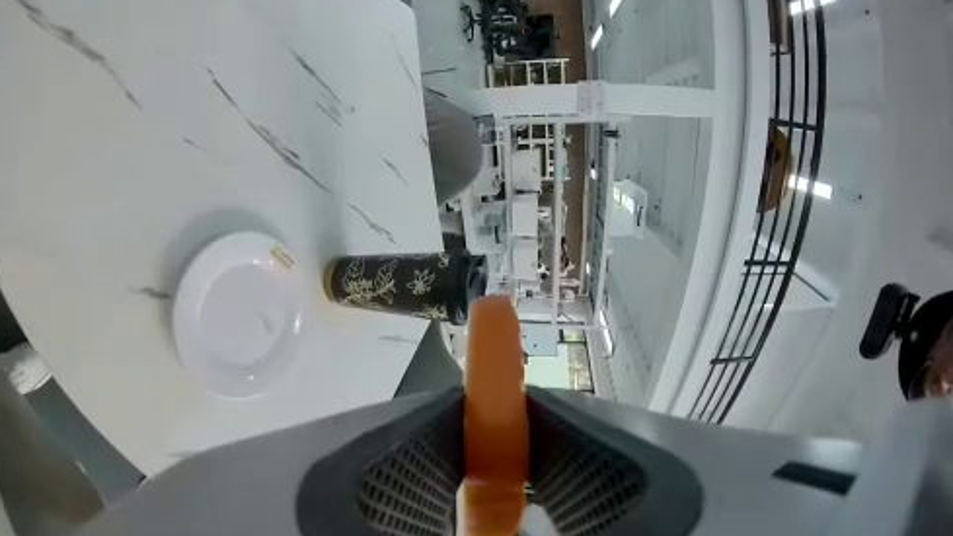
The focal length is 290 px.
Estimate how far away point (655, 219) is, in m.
3.47
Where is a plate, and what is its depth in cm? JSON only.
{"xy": [238, 312], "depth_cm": 21.4}
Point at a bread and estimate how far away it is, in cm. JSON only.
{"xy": [492, 367], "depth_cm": 10.0}
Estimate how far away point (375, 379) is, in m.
0.44
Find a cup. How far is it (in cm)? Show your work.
Location: (400, 285)
Endpoints: (405, 254), (405, 314)
Span in pixels = 314 - 254 = 60 px
Physical span ≈ 6.8 cm
Distance from the camera = focal length · physical span / span in pixels = 290 · 6.8 / 60 = 32.9 cm
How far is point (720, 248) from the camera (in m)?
2.15
